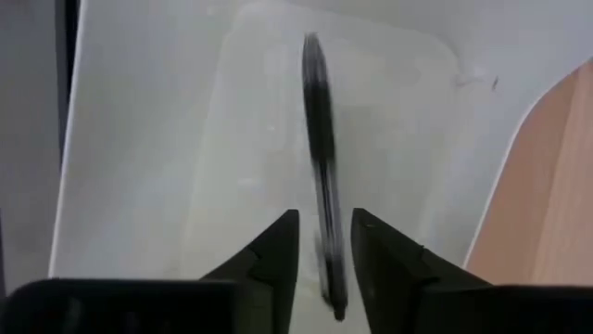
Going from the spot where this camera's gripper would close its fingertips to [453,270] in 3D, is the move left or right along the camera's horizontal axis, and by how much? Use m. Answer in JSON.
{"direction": "right", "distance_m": 0.023}

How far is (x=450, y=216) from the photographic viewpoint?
158mm

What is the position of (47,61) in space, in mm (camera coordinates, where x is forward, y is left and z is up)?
(175, 149, 64)

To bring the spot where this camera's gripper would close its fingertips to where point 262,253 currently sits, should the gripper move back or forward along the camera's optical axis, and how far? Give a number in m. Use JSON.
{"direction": "back", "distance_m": 0.040}

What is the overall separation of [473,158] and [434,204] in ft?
0.10

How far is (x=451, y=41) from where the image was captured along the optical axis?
5.71 inches

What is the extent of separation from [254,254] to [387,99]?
0.11 meters

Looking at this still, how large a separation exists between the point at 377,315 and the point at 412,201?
9.1cm

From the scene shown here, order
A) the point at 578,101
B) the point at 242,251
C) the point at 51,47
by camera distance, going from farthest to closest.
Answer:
the point at 51,47 > the point at 578,101 > the point at 242,251

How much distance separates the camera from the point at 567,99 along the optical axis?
0.467ft

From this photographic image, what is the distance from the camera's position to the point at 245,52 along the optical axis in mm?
155

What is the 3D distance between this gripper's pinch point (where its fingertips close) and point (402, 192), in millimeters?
66

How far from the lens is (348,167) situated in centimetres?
15.9

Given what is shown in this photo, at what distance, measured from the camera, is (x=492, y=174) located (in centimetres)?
15.2

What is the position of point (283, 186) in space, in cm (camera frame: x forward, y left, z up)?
(16.5, 0.9, -0.9)

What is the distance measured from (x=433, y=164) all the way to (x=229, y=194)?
0.364 ft

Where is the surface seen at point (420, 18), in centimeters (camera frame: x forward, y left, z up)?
(14.5, -5.9, 7.4)

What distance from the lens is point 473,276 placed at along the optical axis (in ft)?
0.20

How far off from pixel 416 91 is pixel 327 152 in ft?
0.18

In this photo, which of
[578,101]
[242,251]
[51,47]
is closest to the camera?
[242,251]

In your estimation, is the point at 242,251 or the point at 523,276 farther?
the point at 523,276

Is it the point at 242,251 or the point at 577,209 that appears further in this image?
the point at 577,209

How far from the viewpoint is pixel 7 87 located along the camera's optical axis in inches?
7.13

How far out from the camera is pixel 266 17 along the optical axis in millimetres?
151

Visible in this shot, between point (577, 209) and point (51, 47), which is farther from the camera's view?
point (51, 47)

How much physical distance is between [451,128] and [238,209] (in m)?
0.12

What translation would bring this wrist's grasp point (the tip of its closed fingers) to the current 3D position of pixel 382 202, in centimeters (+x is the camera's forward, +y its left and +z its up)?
(5.1, -3.4, 0.2)
